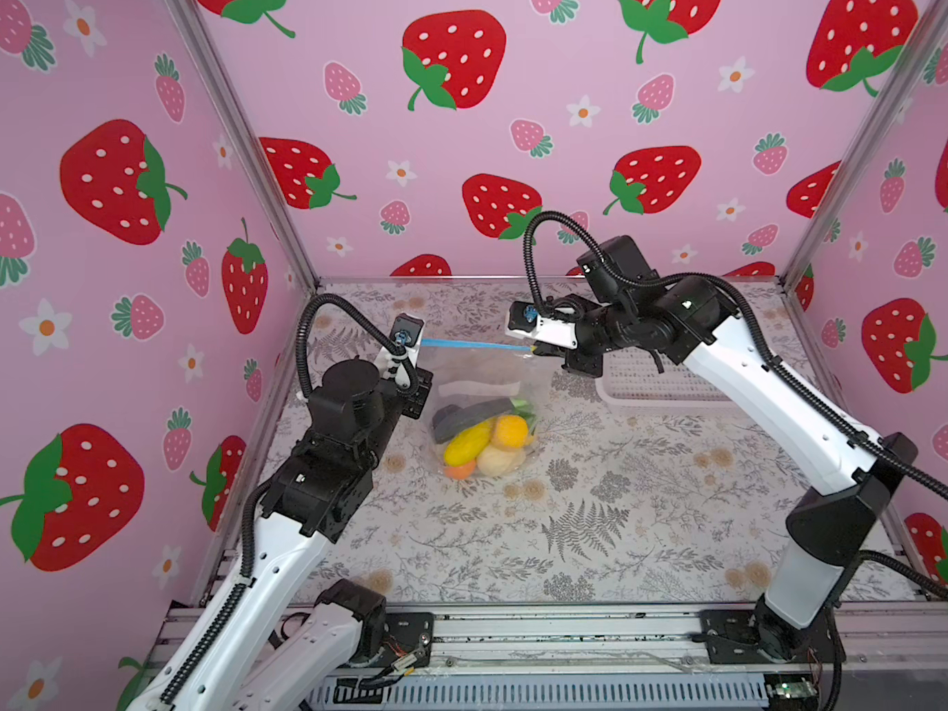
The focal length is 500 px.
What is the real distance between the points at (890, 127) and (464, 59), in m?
0.80
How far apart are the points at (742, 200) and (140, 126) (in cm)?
110.5
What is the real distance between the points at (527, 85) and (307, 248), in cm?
64.2
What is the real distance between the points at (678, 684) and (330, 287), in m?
1.06
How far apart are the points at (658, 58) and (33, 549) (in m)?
1.12
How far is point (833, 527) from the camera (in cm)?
46.6
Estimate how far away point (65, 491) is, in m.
0.62
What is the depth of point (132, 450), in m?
0.70
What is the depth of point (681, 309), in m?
0.50
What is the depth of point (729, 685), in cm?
72.2
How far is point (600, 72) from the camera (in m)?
0.90
